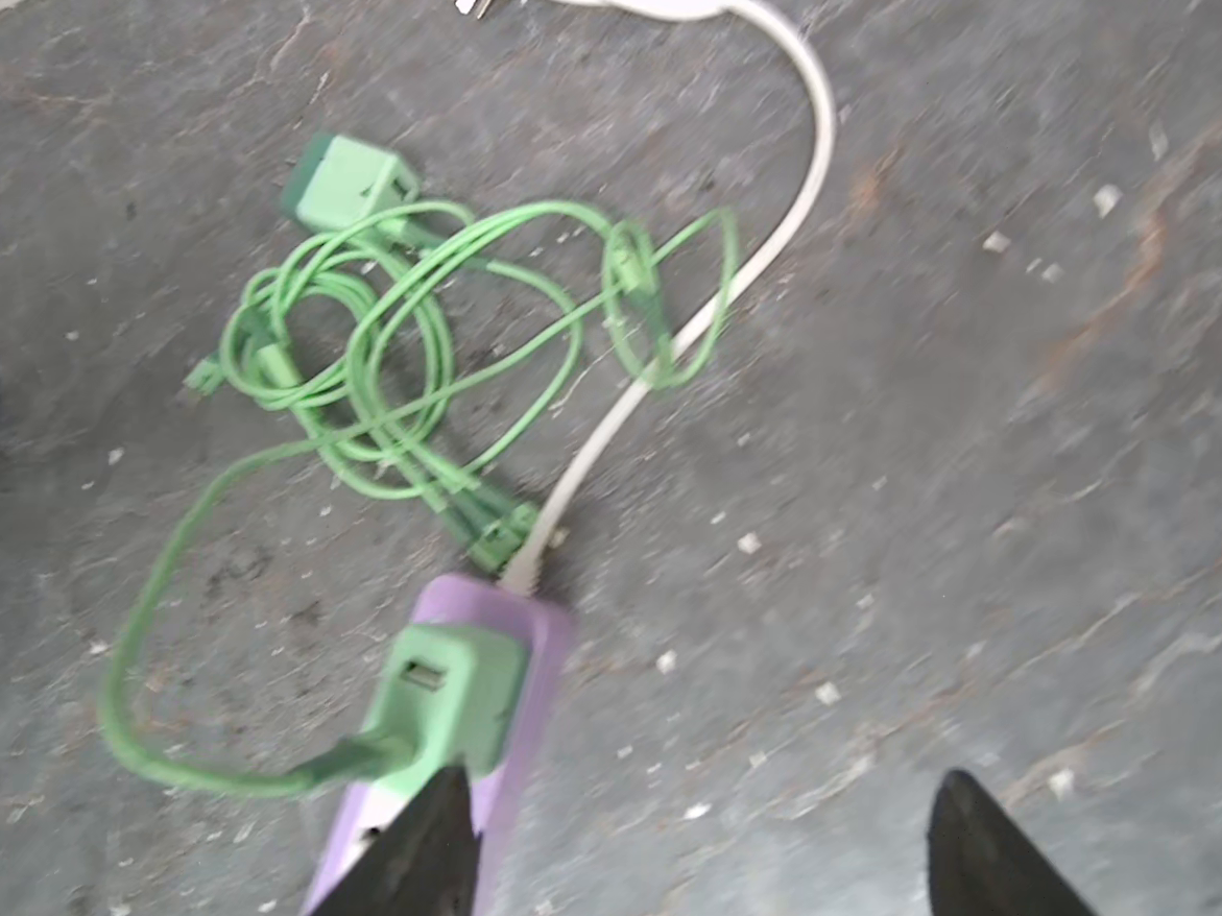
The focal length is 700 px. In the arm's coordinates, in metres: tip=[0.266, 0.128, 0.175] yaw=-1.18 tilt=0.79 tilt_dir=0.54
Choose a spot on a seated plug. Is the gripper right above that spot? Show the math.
Seated plug: pixel (451, 694)
Where the gripper would land: (769, 700)
Error right in the picture ≈ -0.082 m
Error up in the picture ≈ 0.007 m
Picture right, in the arm's axes = (cos(yaw), sin(yaw)) = (cos(-1.18), sin(-1.18)) = (0.381, -0.925)
Picture up, in the arm's axes = (-sin(yaw), cos(yaw)) = (0.925, 0.381)
Move = error right × picture right + error up × picture up = -0.082 × (0.381, -0.925) + 0.007 × (0.925, 0.381) = (-0.025, 0.079) m
New position = tip + move = (0.266, 0.128) + (-0.025, 0.079) = (0.241, 0.207) m
Length of the move = √((-0.025)² + 0.079²) = 0.083 m
Lined up (within 0.02 m)? 0.083 ≥ 0.02, so no
